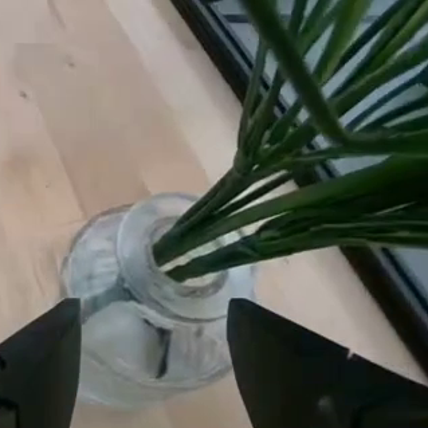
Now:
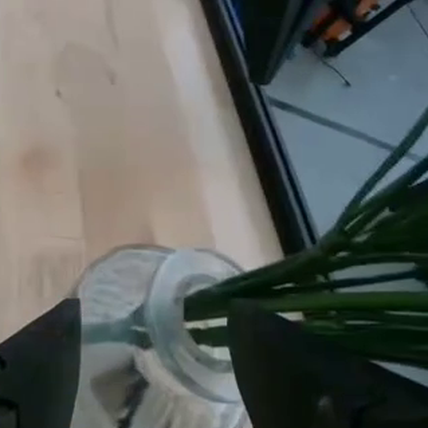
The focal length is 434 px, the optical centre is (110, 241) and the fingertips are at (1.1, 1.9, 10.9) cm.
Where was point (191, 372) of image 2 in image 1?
[180, 310]
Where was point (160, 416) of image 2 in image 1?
[184, 348]
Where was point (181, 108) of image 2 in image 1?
[144, 62]
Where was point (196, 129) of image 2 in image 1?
[164, 77]
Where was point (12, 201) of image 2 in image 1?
[8, 206]
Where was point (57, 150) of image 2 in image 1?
[36, 146]
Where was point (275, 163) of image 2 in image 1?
[246, 75]
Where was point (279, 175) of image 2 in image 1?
[256, 89]
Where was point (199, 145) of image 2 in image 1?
[170, 91]
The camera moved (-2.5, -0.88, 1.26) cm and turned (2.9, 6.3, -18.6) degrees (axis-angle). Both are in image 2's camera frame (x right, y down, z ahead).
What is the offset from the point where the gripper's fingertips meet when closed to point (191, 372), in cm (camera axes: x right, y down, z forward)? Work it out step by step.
Same point in image 1: (180, 310)
Lens distortion: small
With the camera's turn undone = (180, 310) rotated by (-2.9, -6.3, 18.6) degrees = (104, 343)
Parallax in x = 104 − 191 = -87 px
Pixels from centre = 104 − 110 = -6 px
Depth = (focal length × move right − pixels from centre × move ahead) ÷ parallax = (434 × (-2.5) − (-6) × 1.26) ÷ (-87) = (-1085 − (-7.56)) ÷ (-87) = -1077.44 ÷ (-87) = 12.4 cm
Right of the camera = (x − centre x) × depth ÷ focal length = (191 − 110) × 12.4 ÷ 434 = 2.3 cm
Down from the camera = (y − centre y) × depth ÷ focal length = (372 − 241) × 12.4 ÷ 434 = 3.7 cm
From the fingertips = (right, down, depth) − fingertips = (2.3, 3.7, 12.4) − (1.1, 1.9, 10.9) = (1.2, 1.8, 1.5) cm
Is that point where the fingertips would close? no
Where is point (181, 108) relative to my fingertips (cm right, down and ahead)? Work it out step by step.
Same point in image 1: (144, 62)
Lens distortion: small
With the camera's turn undone = (144, 62) rotated by (-2.9, -6.3, 18.6) degrees = (147, 100)
Parallax in x = 147 − 181 = -34 px
Pixels from centre = 147 − 110 = 37 px
Depth = (focal length × move right − pixels from centre × move ahead) ÷ parallax = (434 × (-2.5) − 37 × 1.26) ÷ (-34) = (-1085 − 46.62) ÷ (-34) = -1131.62 ÷ (-34) = 33.3 cm
Right of the camera = (x − centre x) × depth ÷ focal length = (181 − 110) × 33.3 ÷ 434 = 5.4 cm
Down from the camera = (y − centre y) × depth ÷ focal length = (108 − 241) × 33.3 ÷ 434 = -10.2 cm
From the fingertips = (right, down, depth) − fingertips = (5.4, -10.2, 33.3) − (1.1, 1.9, 10.9) = (4.3, -12.1, 22.4) cm
Is that point where the fingertips would close? no
